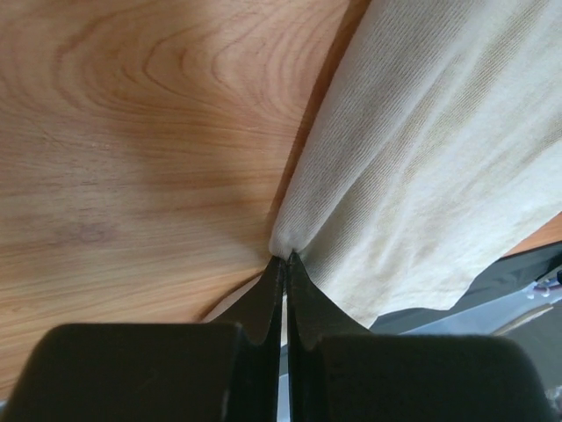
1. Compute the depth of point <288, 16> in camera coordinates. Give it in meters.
0.070 m
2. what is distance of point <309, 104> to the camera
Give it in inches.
3.5 in
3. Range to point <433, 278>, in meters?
0.226 m
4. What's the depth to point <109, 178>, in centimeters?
8.5 cm
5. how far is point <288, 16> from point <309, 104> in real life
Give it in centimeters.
2.4 cm
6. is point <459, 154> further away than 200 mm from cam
No
